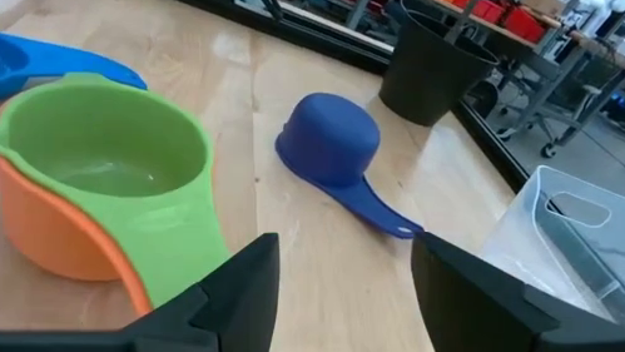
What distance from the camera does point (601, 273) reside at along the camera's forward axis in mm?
329

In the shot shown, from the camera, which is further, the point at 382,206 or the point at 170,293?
the point at 382,206

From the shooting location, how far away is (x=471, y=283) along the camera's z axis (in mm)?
75

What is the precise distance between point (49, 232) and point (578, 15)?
3530 mm

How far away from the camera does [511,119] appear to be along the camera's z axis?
11.863 ft

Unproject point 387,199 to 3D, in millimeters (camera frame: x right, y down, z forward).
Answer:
(58, 19, 317)

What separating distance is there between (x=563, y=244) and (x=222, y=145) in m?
0.291

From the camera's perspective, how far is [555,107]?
3.415 meters

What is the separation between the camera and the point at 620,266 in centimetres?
32.2

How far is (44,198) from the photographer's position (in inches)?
5.00

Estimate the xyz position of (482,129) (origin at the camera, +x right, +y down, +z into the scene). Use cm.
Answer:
(20.9, -5.7, 50.2)

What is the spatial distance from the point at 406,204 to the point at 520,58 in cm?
359.5

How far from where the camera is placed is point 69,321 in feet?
0.495

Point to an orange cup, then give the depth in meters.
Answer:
(51,233), 0.143 meters

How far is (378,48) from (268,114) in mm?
322

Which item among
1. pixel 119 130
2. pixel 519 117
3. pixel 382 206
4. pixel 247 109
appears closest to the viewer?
pixel 119 130

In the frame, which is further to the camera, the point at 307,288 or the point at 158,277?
the point at 307,288

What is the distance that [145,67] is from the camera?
12.51 inches
